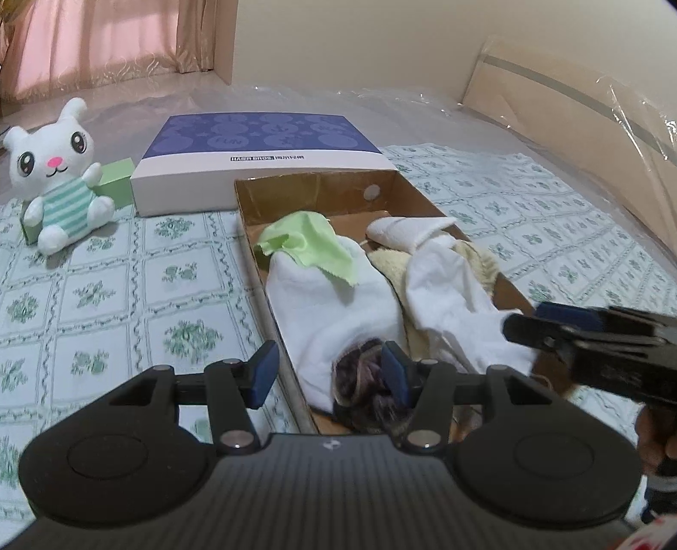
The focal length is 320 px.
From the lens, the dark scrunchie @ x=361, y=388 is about 20 cm away.
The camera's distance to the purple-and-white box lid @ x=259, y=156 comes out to 39 cm.
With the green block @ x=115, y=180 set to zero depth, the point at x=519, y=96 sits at 85 cm.
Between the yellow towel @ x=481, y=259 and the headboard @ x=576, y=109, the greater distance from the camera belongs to the headboard.
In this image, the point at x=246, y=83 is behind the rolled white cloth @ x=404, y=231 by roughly 70 cm.
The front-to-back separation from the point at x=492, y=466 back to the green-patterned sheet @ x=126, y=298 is 22 cm.
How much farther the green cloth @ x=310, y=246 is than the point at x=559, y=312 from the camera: 10 cm.
